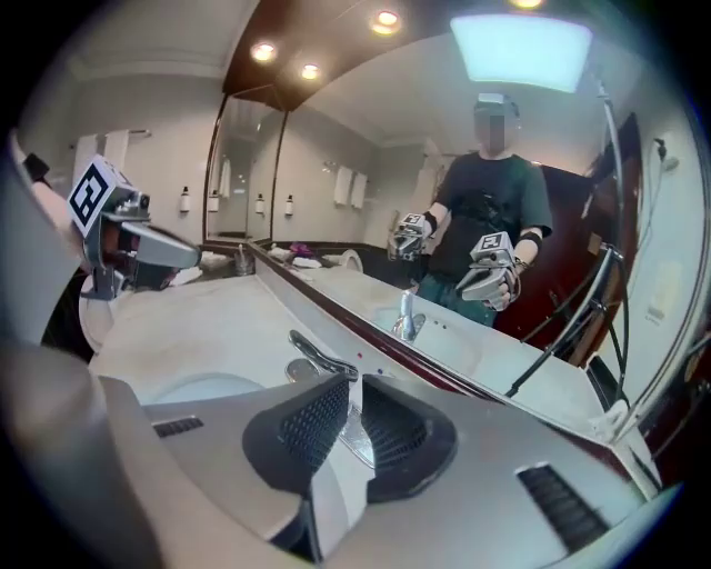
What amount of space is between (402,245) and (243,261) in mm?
776

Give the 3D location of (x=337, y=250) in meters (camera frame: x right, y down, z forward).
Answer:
(-0.220, -0.408, 1.837)

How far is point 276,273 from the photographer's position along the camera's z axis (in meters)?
0.58

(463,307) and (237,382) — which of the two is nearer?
(237,382)

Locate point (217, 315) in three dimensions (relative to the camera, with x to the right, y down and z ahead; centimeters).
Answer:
(-43.9, 8.8, 43.3)

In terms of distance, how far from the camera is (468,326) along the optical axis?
635 mm

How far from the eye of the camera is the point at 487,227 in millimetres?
568

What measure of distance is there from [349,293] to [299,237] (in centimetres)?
98.7

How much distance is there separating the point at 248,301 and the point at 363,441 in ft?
1.85

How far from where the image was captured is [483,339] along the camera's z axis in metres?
0.54

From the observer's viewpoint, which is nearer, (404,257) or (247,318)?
(247,318)

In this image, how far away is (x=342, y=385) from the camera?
0.325 feet

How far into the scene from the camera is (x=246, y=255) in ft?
2.53

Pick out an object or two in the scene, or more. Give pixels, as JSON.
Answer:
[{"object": "lever", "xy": [301, 348]}]

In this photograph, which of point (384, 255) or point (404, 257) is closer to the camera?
point (404, 257)

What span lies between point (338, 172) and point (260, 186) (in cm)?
72.6

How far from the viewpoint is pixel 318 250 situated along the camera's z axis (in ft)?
5.41

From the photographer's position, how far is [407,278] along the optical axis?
206.6 centimetres
